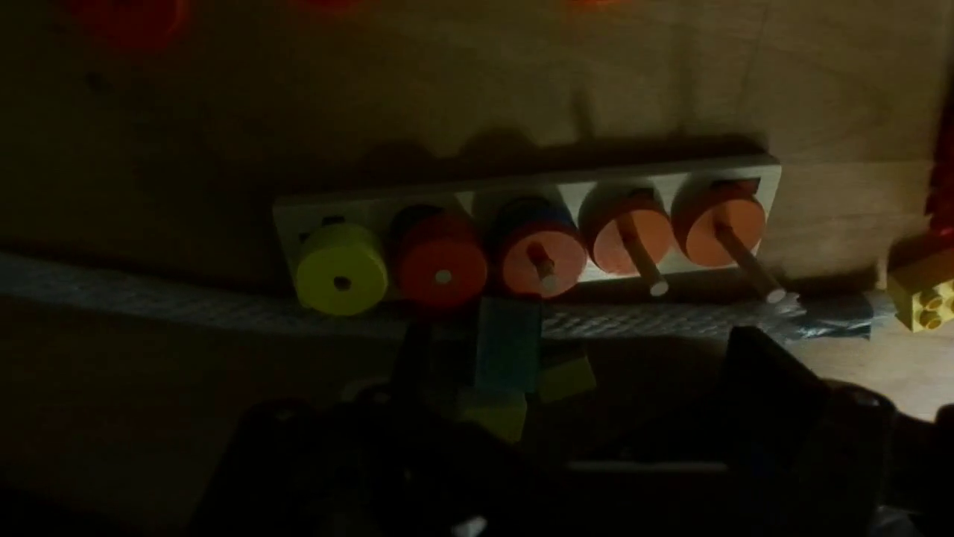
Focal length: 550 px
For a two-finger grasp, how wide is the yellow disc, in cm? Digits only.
3.5
